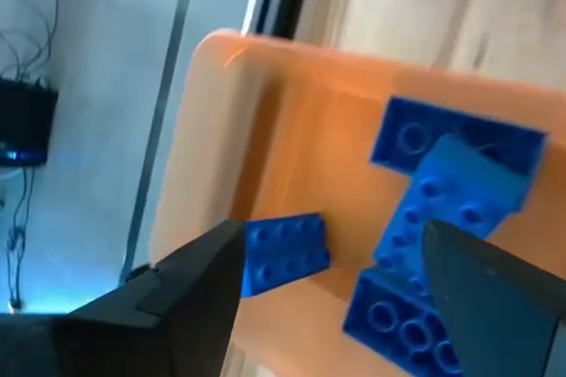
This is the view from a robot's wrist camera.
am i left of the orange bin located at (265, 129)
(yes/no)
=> No.
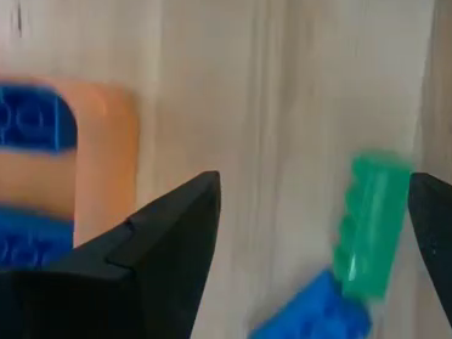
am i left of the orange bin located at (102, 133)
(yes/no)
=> No.
